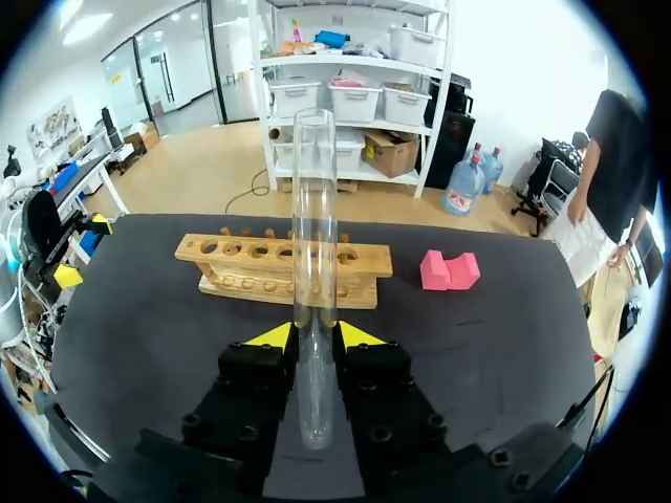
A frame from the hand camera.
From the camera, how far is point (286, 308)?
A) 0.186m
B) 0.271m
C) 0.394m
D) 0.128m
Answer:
B
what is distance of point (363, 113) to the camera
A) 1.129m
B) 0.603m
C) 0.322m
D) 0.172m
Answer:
A
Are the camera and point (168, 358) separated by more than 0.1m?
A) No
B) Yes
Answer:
B
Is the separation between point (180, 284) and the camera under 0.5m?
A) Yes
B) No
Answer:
A
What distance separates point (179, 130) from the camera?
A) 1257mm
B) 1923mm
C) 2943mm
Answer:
C
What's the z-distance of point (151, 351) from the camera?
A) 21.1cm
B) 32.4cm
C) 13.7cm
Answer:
A
